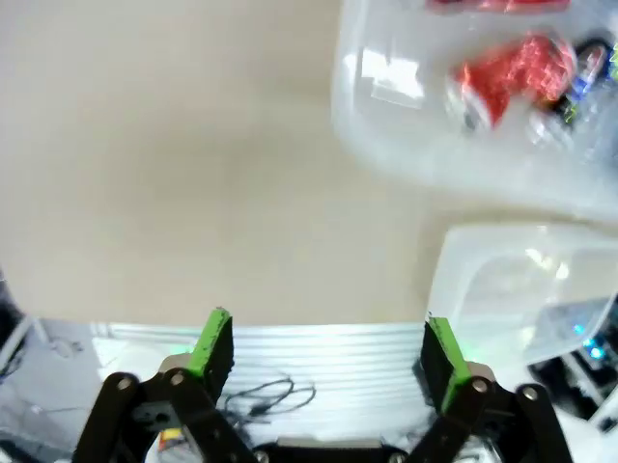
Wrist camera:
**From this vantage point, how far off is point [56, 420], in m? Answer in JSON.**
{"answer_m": 1.939}

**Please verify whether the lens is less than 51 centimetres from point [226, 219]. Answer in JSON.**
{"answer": true}

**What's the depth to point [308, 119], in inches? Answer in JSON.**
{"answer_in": 13.7}

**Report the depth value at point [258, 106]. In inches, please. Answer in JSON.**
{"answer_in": 13.3}

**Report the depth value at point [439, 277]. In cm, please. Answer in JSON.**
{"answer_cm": 45.5}

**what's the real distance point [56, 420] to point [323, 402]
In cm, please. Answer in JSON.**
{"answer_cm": 252.9}

